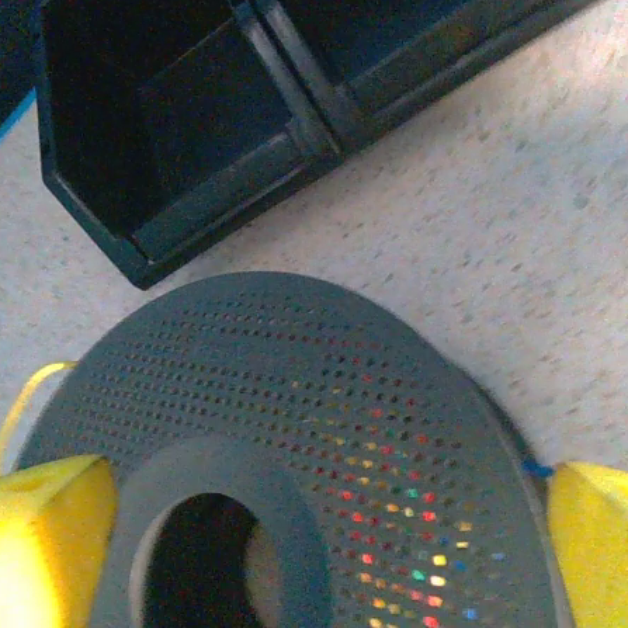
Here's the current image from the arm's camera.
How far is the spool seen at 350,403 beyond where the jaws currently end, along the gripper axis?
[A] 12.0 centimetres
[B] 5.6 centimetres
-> B
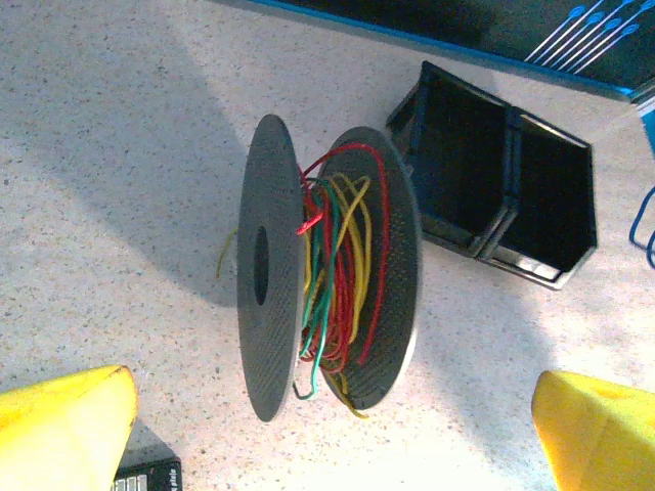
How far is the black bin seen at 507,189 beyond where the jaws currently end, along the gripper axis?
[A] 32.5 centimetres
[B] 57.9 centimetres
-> A
